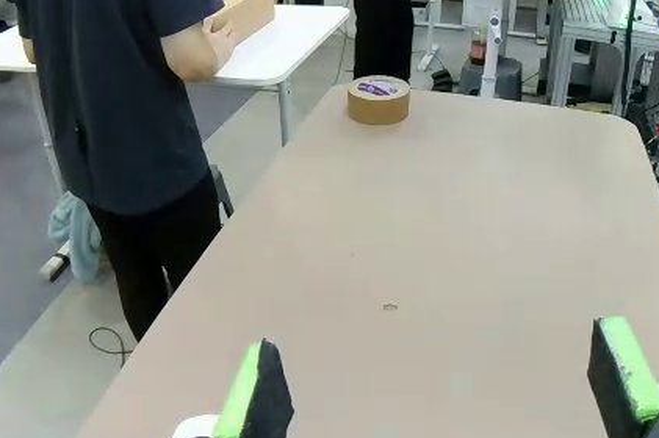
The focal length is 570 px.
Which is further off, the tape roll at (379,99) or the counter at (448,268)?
tape roll
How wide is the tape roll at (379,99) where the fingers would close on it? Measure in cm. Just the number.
10.8
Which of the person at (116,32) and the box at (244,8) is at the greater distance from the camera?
box
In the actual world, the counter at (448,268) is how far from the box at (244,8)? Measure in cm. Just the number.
96.5
